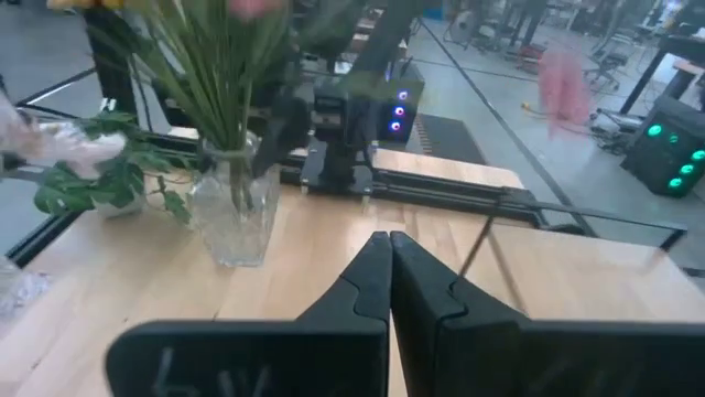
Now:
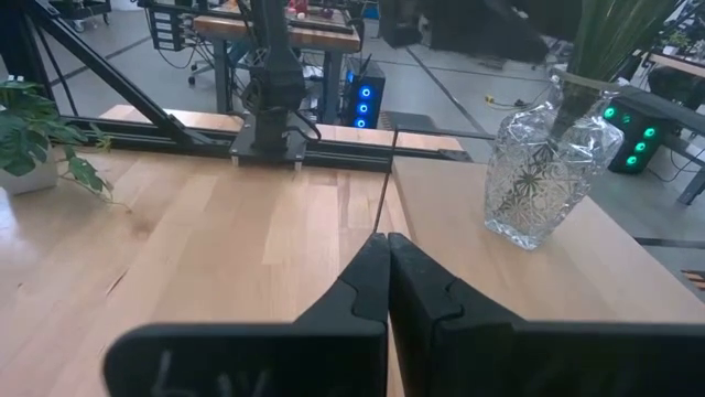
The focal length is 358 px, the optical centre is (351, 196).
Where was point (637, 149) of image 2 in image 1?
[682, 171]
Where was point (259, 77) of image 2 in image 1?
[338, 112]
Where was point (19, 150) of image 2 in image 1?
[121, 183]
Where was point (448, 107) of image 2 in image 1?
[483, 113]
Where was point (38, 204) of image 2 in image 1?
[128, 229]
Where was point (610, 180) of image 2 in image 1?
[650, 202]
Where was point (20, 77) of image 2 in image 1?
[112, 100]
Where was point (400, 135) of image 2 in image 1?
[460, 165]
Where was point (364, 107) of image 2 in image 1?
[400, 110]
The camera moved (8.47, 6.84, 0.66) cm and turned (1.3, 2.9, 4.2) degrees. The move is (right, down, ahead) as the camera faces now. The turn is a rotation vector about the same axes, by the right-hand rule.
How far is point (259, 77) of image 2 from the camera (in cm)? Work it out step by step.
Same point in image 1: (338, 112)
Lens distortion: small
Without the rotation = (338, 112) rotated by (-1.3, -2.9, -4.2) degrees = (314, 122)
Disparity in x = 314 - 259 = 55 px
Pixels from centre = 314 - 351 = -37 px
Depth = (focal length * move right - pixels from centre * move ahead) / disparity = (358 * 8.47 - (-37) * 0.66) / 55 = (3032.26 - (-24.42)) / 55 = 3056.68 / 55 = 55.6 cm
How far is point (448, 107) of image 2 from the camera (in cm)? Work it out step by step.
Same point in image 1: (483, 113)
Lens distortion: small
Without the rotation = (483, 113) rotated by (-1.3, -2.9, -4.2) degrees = (456, 114)
Disparity in x = 456 - 448 = 8 px, too small to triangulate
Depth: about 349.1 cm
